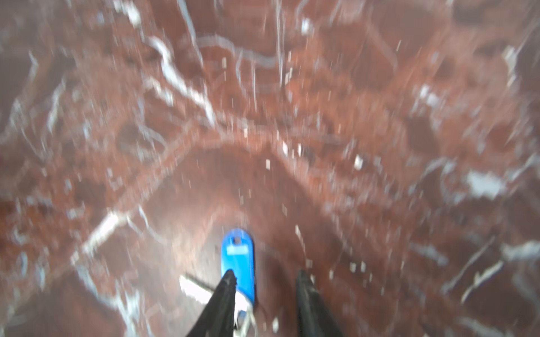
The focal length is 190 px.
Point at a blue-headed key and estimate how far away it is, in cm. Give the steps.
Position in the image: (238, 256)
Opposite edges: (220, 267), (254, 267)
Size in pixels = 254 - 220 = 34 px
Real size ≈ 2.3 cm
Depth = focal length × real size / size in pixels = 190 × 2.3 / 34 = 12.9 cm
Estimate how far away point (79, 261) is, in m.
0.143
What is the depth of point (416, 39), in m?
0.153
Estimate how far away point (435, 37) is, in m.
0.151
